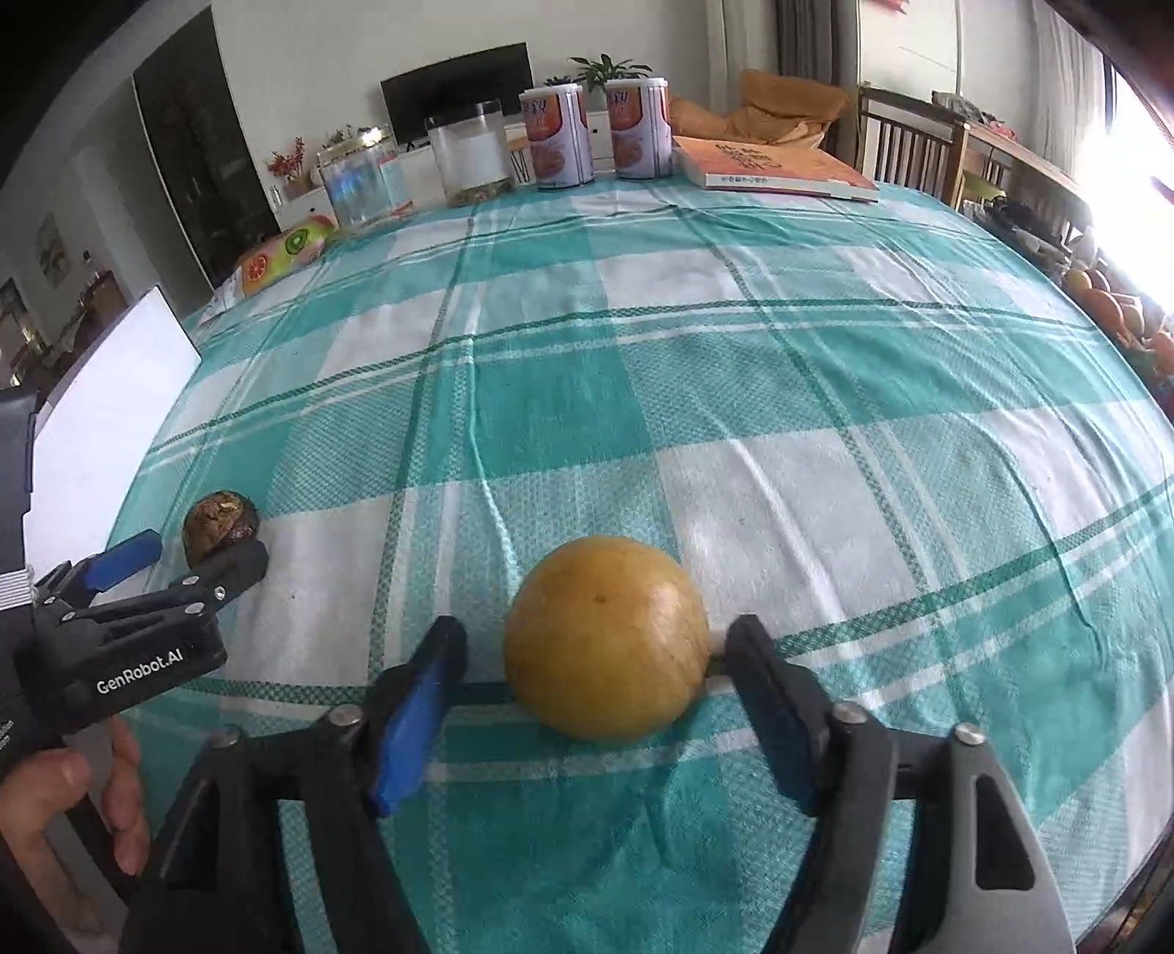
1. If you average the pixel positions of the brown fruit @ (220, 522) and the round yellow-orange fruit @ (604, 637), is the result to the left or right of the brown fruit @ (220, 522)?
Right.
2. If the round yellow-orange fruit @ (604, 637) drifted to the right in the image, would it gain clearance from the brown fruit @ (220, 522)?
Yes.
